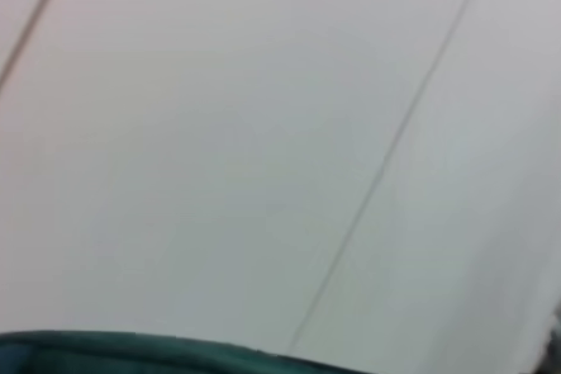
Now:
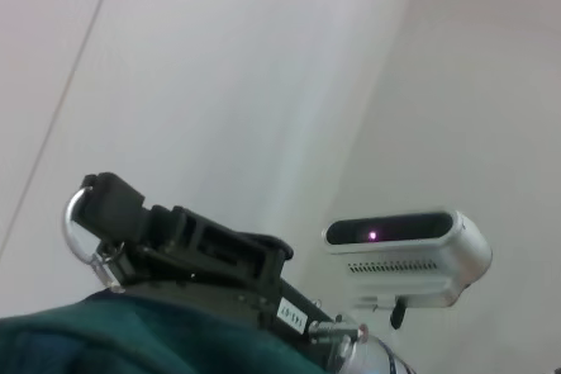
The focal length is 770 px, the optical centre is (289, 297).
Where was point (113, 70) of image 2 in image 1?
[394, 208]
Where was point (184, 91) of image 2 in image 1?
[452, 228]
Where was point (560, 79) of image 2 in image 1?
out of view
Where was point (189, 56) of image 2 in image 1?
[462, 194]
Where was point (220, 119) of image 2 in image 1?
[482, 255]
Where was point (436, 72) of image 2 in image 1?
out of view
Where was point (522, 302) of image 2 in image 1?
out of view
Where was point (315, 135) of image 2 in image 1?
out of view
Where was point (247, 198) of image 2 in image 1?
[496, 333]
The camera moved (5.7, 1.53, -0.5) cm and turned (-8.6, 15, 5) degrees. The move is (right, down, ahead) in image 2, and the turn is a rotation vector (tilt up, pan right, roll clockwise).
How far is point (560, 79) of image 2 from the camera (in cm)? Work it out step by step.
Same point in image 1: out of view, so can't triangulate
Depth by eye ≈ 154.0 cm
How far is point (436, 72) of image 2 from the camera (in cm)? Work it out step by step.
Same point in image 1: out of view, so can't triangulate
Depth by eye ≈ 155.7 cm
